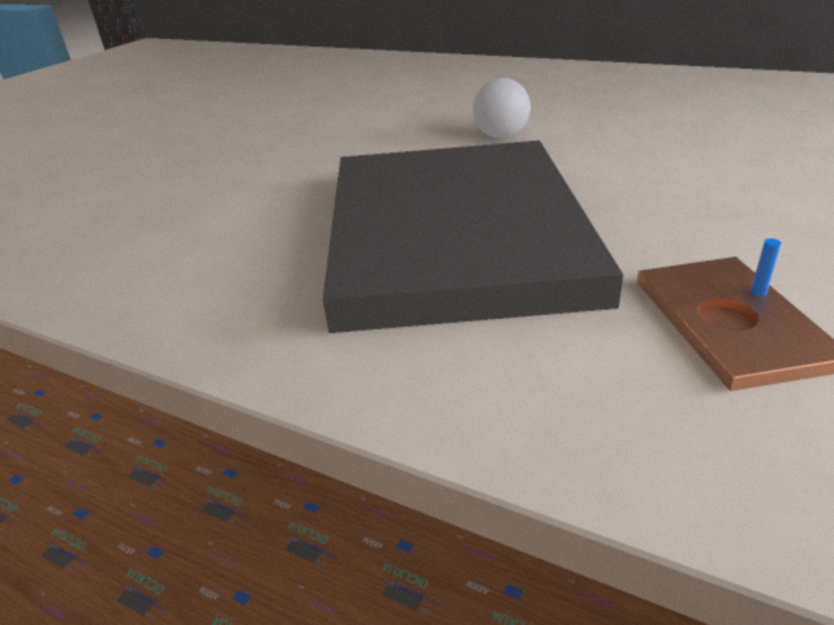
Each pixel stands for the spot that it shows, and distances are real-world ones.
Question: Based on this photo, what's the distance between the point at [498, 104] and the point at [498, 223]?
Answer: 21.9 cm

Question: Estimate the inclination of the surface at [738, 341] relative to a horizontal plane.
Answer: 0°

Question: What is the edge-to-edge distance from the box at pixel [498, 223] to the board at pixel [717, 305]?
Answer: 2.0 cm

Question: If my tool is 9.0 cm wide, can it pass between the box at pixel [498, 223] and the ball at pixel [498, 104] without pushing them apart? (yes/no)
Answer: No

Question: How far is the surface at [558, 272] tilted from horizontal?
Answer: 2°

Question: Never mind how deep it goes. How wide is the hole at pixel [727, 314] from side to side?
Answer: 3.2 cm

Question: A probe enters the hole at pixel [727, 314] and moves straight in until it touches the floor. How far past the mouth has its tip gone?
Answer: 0.6 cm

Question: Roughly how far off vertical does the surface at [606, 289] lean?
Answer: 0°

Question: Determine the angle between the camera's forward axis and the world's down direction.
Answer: 55°

